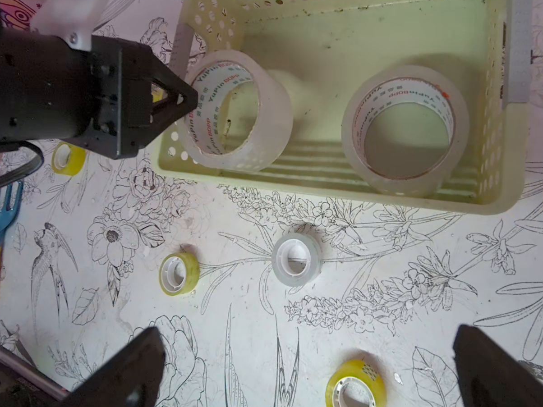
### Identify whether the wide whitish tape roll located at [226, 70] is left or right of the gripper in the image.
Left.

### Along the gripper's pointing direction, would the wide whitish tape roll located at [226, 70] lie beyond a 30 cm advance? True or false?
False.

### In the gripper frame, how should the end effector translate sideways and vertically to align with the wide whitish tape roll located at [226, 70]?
Left by 7.7 cm / up by 4.3 cm.

